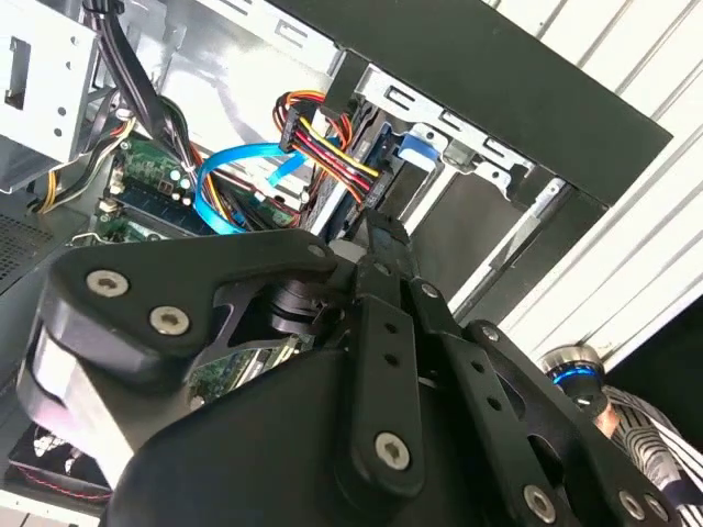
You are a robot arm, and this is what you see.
the surface at x=639, y=380 range from camera ... 567 millimeters
Euclidean distance the surface at x=145, y=422 to the surface at x=89, y=393 ... 10 millimeters
the surface at x=669, y=253 distance from viewpoint ... 401 millimeters
estimated 3D distance, the surface at x=639, y=380 to the surface at x=267, y=443 ... 652 millimeters
depth at the surface at x=364, y=131 ... 239 millimeters
sensor-to-surface at x=267, y=443 distance ... 63 millimeters
distance from the surface at x=669, y=253 to the surface at x=492, y=462 ... 433 millimeters
measured depth of the surface at x=89, y=393 ... 65 millimeters
